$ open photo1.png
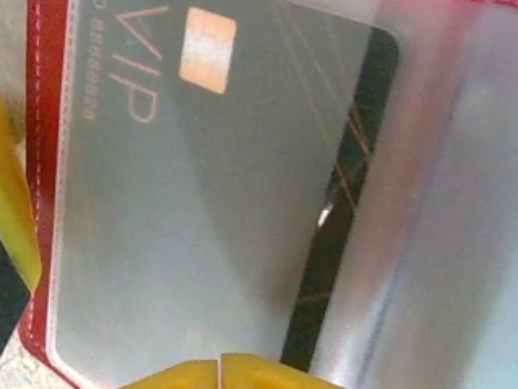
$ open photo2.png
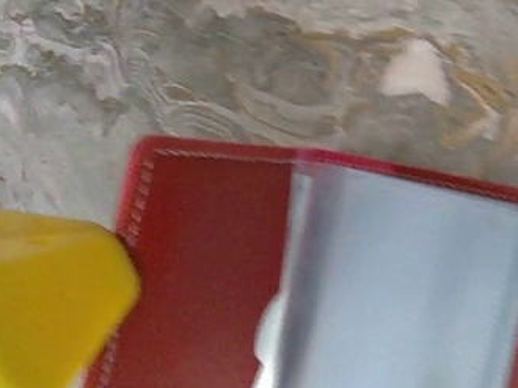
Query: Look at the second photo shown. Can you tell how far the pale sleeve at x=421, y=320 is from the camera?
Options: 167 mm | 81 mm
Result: 167 mm
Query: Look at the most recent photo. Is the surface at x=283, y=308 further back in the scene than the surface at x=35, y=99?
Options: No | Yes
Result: No
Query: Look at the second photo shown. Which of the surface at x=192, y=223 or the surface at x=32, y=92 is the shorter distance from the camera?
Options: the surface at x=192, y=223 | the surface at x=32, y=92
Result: the surface at x=192, y=223
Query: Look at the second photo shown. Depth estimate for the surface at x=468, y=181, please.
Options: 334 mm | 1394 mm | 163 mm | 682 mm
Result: 163 mm
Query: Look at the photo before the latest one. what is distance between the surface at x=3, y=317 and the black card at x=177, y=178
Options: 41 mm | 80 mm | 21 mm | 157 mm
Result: 41 mm
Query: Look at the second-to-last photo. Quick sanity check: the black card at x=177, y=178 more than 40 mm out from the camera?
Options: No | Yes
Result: Yes
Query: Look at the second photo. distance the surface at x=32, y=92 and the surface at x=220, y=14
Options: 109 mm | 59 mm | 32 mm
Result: 109 mm
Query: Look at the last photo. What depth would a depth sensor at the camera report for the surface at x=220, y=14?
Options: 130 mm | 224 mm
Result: 224 mm
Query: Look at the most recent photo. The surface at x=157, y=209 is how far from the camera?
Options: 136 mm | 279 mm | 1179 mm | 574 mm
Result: 136 mm
